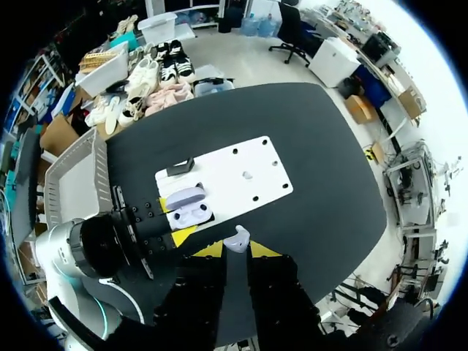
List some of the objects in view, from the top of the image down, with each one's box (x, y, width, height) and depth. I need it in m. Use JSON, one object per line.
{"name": "black and white sneaker", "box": [175, 56, 21, 27], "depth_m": 0.643}
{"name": "black and white sneaker", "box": [159, 57, 18, 31], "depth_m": 0.632}
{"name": "white storage bin", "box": [194, 78, 41, 19], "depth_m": 1.068}
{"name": "pink shoe", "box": [173, 83, 21, 19], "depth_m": 0.589}
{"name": "pink shoe", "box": [145, 91, 33, 25], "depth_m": 0.567}
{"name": "white plastic board", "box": [155, 137, 138, 93], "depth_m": 0.349}

